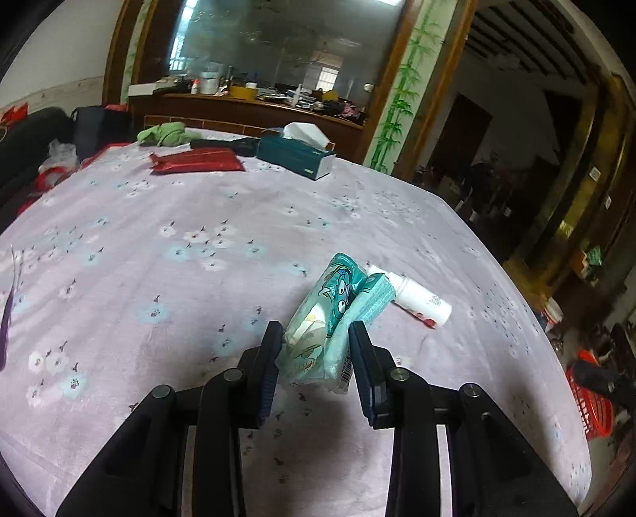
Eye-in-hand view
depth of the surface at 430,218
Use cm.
50
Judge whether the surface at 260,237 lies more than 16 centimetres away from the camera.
Yep.
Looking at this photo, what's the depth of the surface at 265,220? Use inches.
12
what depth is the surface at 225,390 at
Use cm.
7
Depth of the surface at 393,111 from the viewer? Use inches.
39
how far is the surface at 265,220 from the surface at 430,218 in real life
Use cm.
38
